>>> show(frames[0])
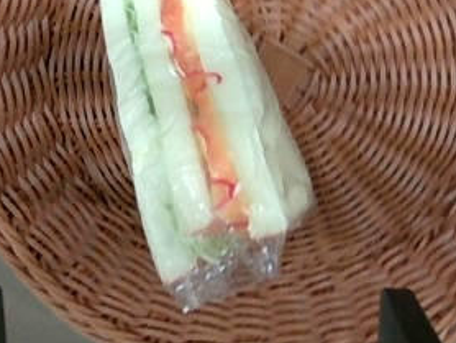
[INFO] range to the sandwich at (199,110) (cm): 22.2
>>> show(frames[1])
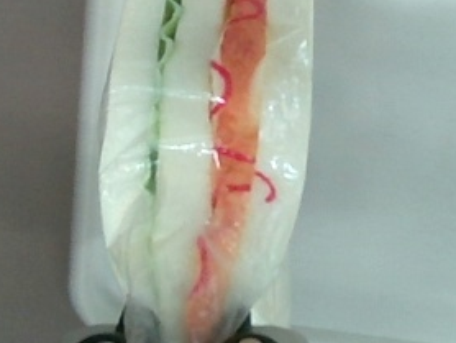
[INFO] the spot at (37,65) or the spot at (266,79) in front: spot at (266,79)
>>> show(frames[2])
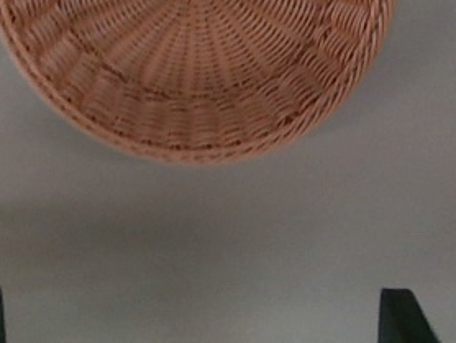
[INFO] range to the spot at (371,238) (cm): 60.4
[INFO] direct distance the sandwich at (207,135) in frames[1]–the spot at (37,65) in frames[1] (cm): 17.3
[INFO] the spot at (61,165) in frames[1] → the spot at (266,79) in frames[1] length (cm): 18.7
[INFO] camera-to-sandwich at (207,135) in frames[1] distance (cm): 14.3
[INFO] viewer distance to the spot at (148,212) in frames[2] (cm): 59.5
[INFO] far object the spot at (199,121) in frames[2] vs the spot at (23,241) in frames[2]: spot at (23,241) in frames[2]
